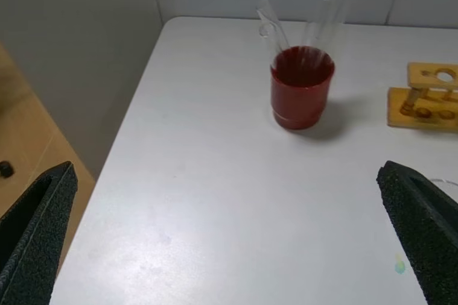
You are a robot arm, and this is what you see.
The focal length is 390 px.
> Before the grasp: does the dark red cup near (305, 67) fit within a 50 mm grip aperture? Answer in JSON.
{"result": false}
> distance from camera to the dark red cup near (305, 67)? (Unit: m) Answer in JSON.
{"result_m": 0.536}
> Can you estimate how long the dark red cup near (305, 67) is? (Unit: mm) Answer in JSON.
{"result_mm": 113}
